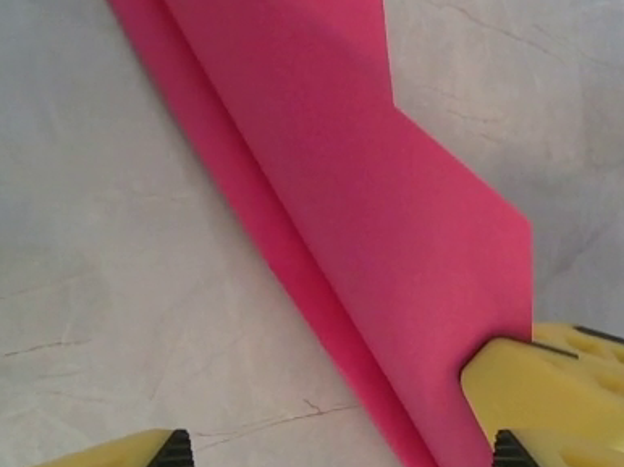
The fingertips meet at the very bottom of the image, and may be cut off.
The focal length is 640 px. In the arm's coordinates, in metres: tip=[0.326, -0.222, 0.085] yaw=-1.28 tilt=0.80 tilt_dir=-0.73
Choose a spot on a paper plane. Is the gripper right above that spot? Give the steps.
Paper plane: pixel (346, 204)
Going straight down, the gripper lands at: (144, 363)
Offset right in the image: about 0.039 m
Offset up in the image: about 0.035 m
Image right, in the arm's axes = (cos(yaw), sin(yaw)) = (cos(-1.28), sin(-1.28)) = (0.287, -0.958)
Image up, in the arm's axes = (-sin(yaw), cos(yaw)) = (0.958, 0.287)
Move = offset right * image right + offset up * image up = 0.039 * (0.287, -0.958) + 0.035 * (0.958, 0.287) = (0.045, -0.027) m
Goal = tip + move = (0.326, -0.222) + (0.045, -0.027) = (0.371, -0.249) m
Length of the move = sqrt(0.045^2 + (-0.027)^2) = 0.052 m
Lined up (within 0.02 m)? 0.052 >= 0.02, so no
